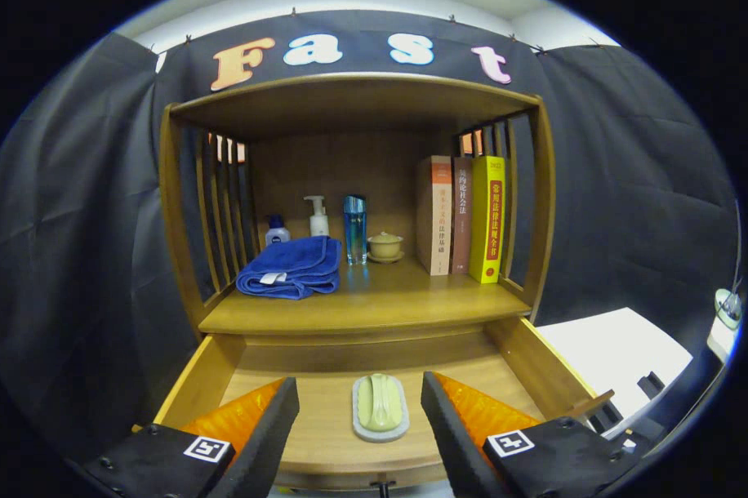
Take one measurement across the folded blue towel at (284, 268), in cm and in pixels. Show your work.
Real size ≈ 18.2 cm
Opposite edges: (243, 268), (339, 268)
Apparent size = 339 − 243 = 96 px
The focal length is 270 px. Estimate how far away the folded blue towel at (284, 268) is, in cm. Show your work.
Depth = focal length × real size ÷ apparent size = 270 × 18.2 ÷ 96 = 51.2 cm
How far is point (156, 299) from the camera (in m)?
0.820
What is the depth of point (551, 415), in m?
0.254
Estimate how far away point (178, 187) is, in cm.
30.8
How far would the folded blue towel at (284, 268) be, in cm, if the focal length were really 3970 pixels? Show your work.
Depth = focal length × real size ÷ apparent size = 3970 × 18.2 ÷ 96 = 752.6 cm
